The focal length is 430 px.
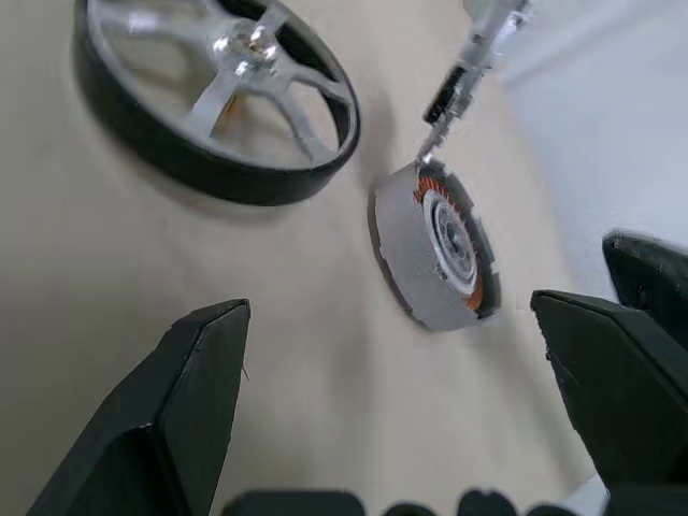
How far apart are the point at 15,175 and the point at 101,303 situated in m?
0.030

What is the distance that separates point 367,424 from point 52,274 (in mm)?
111

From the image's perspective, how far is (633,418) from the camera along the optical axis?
68mm

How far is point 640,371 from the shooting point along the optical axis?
0.220ft

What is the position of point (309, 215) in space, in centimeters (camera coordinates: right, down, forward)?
(-1.3, -1.7, 15.8)

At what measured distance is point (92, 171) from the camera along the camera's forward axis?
0.096 meters

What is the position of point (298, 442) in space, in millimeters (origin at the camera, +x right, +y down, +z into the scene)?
(-13, 53, 122)

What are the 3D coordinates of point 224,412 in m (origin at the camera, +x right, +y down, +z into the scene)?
(-0.024, 0.030, 0.083)

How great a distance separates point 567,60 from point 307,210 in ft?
3.211

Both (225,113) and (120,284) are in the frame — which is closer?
(120,284)

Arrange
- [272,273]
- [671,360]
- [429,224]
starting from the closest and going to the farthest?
[671,360] → [272,273] → [429,224]

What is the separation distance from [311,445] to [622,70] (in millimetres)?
1012

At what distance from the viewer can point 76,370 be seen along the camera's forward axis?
81mm

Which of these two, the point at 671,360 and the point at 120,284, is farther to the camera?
the point at 120,284

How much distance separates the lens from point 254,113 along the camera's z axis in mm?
150

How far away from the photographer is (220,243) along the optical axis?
120 mm

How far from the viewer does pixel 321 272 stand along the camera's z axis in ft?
0.510

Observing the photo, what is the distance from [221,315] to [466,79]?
0.501ft

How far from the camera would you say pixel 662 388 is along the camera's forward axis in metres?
0.063

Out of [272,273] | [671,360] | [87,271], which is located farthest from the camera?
[272,273]

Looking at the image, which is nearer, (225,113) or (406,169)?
(225,113)

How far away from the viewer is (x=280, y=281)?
13.6cm

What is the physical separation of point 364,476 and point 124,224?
0.360ft
